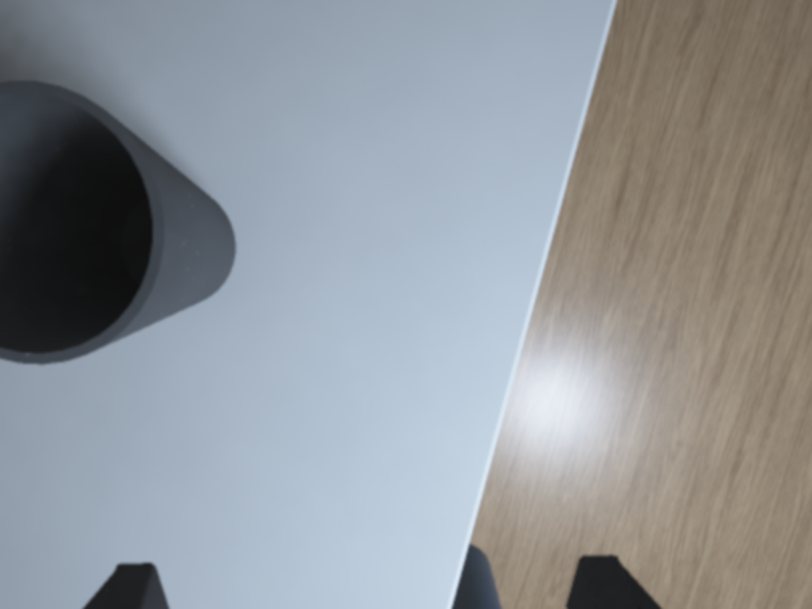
how far in front of the tool tip is the cup, along the approach
A: 15 cm
B: 23 cm
C: 9 cm
A
how much left or right till im lined up with the cup
A: 11 cm right
B: 11 cm left
B
Give the along-axis distance from the fingertip plane to the surface at (31, 139).
A: 7 cm
B: 4 cm
C: 2 cm
D: 13 cm
D
Left or right of the claw is the surface at (392, 79)?
A: right
B: left
A
left or right to line up w/ the surface at (31, 139)?
A: left
B: right
A
